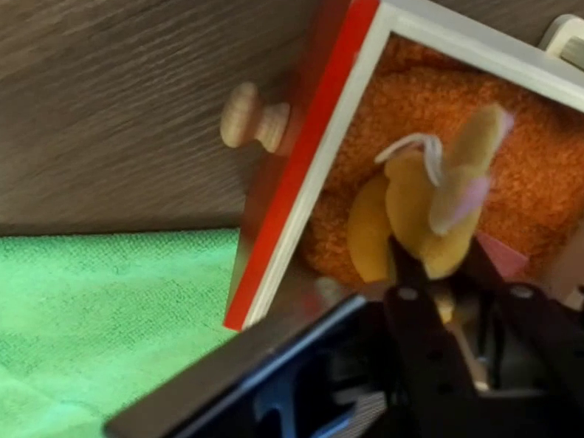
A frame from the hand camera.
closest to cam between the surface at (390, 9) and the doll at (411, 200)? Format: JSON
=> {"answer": "surface at (390, 9)"}
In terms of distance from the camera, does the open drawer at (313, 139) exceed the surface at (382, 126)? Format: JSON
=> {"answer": false}
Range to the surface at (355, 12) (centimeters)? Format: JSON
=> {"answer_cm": 14.3}
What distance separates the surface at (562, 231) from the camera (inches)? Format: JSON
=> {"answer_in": 8.1}
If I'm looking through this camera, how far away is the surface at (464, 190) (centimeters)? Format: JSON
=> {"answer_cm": 14.0}
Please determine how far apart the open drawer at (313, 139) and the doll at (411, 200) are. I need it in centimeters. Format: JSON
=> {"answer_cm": 3.5}
